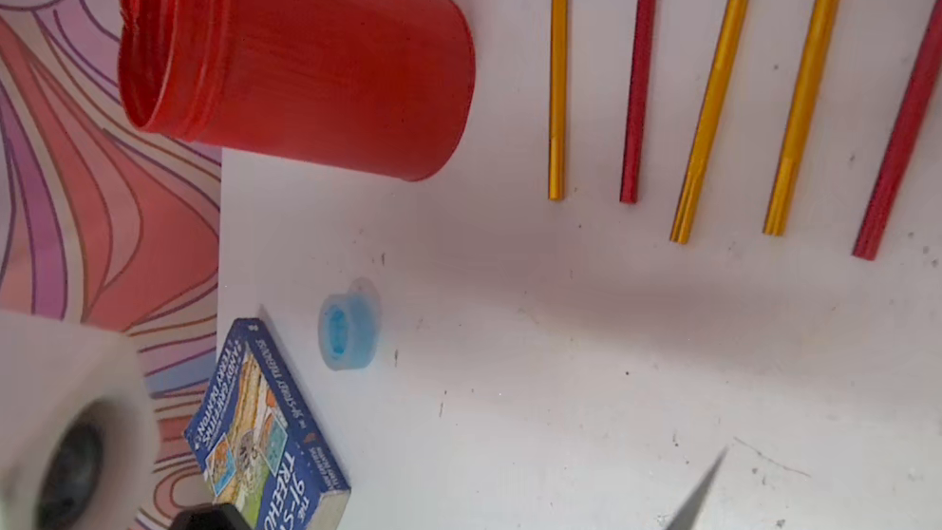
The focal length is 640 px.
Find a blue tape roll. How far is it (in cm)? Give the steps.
Pixel: (349, 326)
Edge pixels: (348, 292), (348, 369)
Span in pixels = 369 − 292 = 77 px
Physical span ≈ 5.0 cm
Distance = focal length × physical span ÷ span in pixels = 640 × 5.0 ÷ 77 = 41.6 cm
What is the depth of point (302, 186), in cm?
51.9
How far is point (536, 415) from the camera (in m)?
0.341
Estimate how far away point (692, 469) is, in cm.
27.7
